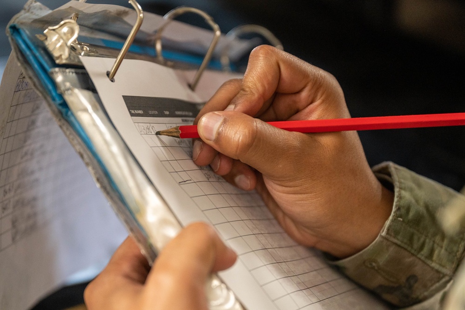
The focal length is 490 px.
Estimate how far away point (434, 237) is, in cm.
28.1
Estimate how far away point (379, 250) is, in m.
0.277
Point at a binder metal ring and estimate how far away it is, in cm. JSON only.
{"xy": [212, 44], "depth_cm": 32.6}
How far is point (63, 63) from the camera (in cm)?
22.7
